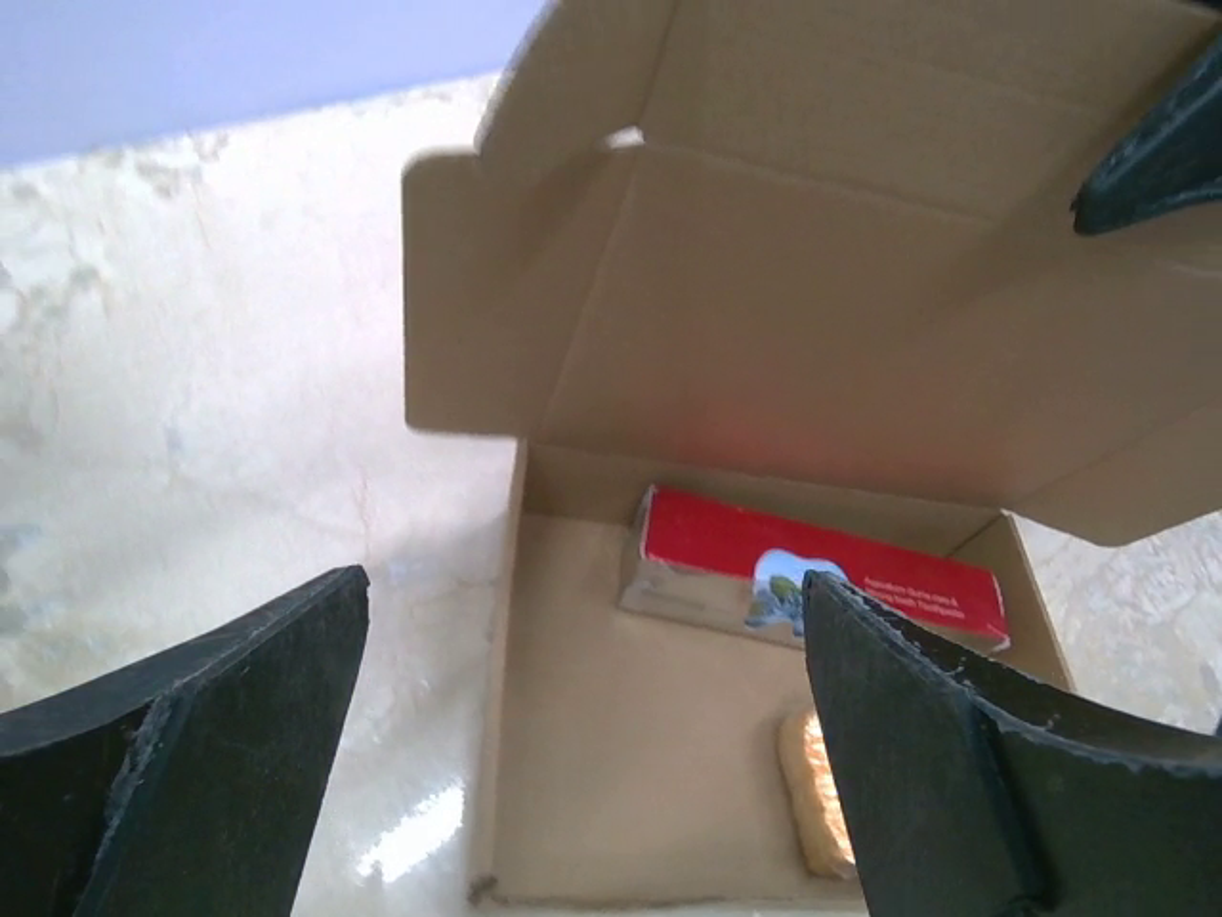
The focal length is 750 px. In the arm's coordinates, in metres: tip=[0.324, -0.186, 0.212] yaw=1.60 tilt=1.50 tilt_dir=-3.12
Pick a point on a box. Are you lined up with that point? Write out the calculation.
Box: at (812, 297)
Where the gripper would land if it went straight down: (497, 817)
Gap right in the image ≈ 0.066 m
Gap up in the image ≈ 0.105 m
Image right, in the arm's axes = (cos(yaw), sin(yaw)) = (cos(1.60), sin(1.60)) = (-0.029, 1.000)
Image up, in the arm's axes = (-sin(yaw), cos(yaw)) = (-1.000, -0.029)
Move = gap right × image right + gap up × image up = 0.066 × (-0.029, 1.000) + 0.105 × (-1.000, -0.029) = (-0.107, 0.063) m
Goal = tip + move = (0.324, -0.186) + (-0.107, 0.063) = (0.217, -0.123) m
Length of the move = √((-0.107)² + 0.063²) = 0.124 m
Lined up (within 0.02 m)? 0.124 ≥ 0.02, so no
